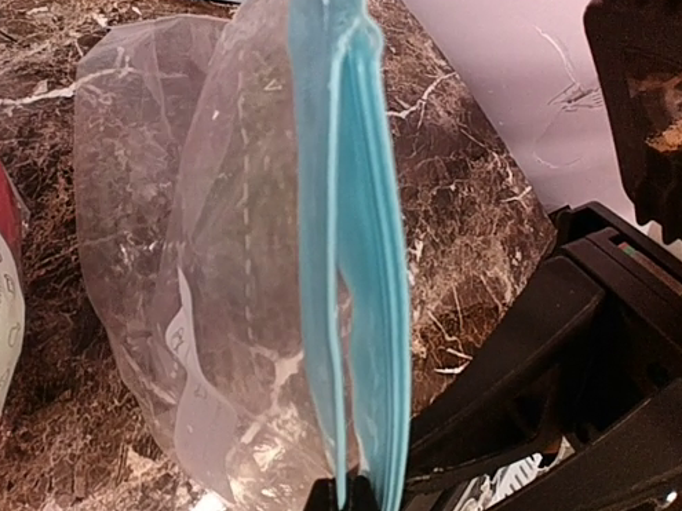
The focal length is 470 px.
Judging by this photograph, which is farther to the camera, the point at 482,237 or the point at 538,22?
the point at 538,22

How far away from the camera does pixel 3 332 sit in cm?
10.5

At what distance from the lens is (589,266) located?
0.364 feet

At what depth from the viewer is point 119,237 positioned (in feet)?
0.78

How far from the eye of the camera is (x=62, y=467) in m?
0.18

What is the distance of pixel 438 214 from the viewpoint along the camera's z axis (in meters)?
0.41

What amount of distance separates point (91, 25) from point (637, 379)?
13.74 inches

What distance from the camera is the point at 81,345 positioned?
209mm

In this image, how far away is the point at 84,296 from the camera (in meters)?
0.22

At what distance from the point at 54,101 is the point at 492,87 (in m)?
0.53

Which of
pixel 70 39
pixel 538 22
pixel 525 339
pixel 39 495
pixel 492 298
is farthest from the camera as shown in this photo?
pixel 538 22

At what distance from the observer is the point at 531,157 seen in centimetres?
61.5

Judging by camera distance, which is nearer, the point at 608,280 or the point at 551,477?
the point at 551,477

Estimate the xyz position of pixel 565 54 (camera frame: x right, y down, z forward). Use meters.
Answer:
(0.284, -0.251, 0.513)

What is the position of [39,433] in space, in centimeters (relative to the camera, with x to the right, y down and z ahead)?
(-14.2, 8.5, 18.2)

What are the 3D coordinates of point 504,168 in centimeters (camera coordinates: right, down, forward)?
(19.2, -10.1, 52.5)

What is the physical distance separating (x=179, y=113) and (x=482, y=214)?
30.9 centimetres

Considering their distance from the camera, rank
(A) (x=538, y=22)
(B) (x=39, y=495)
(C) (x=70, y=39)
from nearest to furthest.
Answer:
(B) (x=39, y=495) < (C) (x=70, y=39) < (A) (x=538, y=22)

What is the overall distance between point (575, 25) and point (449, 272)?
36.6 cm

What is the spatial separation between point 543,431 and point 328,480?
0.08m

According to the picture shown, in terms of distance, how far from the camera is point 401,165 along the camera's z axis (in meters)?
0.41

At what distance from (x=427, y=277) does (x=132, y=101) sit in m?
0.26

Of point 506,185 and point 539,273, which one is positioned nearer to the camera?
point 539,273
